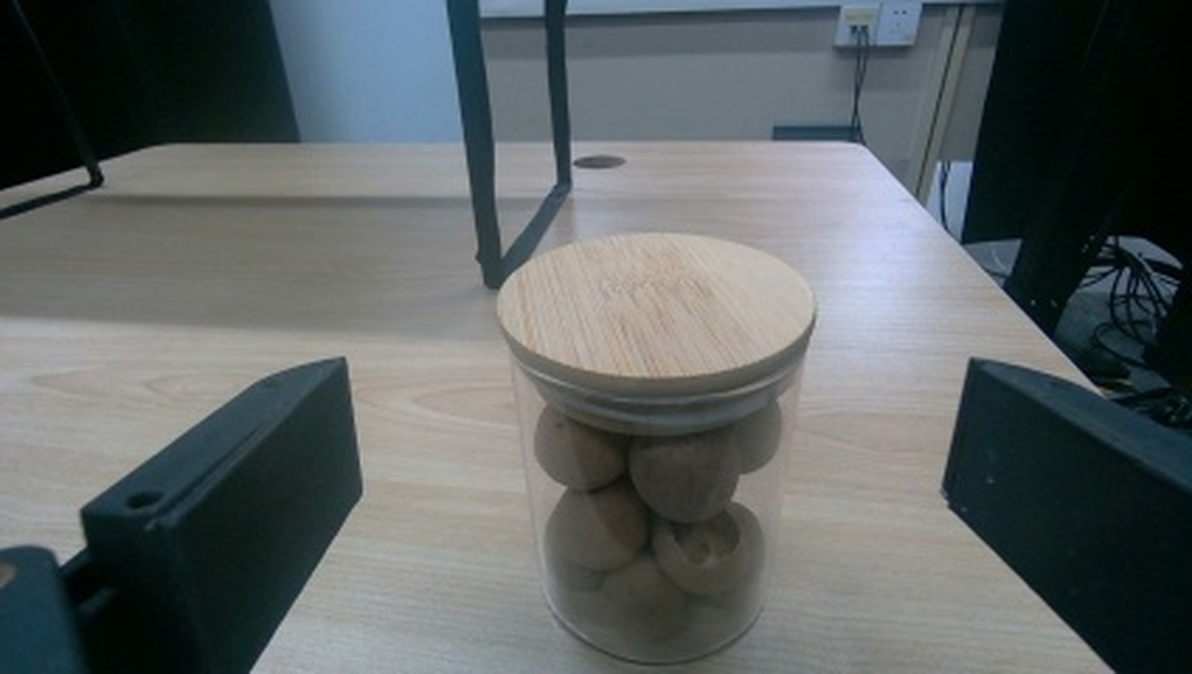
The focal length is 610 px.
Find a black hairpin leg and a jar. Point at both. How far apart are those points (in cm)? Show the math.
Black hairpin leg: at (470, 46), depth ≈ 24.7 cm
Jar: at (656, 321), depth ≈ 11.2 cm
Offset across the image ≈ 13.1 cm
Depth offset = 24.7 - 11.2 = 13.5 cm
Straight-line distance = sqrt(offset across the image^2 + depth offset^2) = sqrt(13.1^2 + 13.5^2) = 18.8 cm
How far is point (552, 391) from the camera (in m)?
0.107
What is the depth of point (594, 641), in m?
0.135
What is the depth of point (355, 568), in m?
0.158
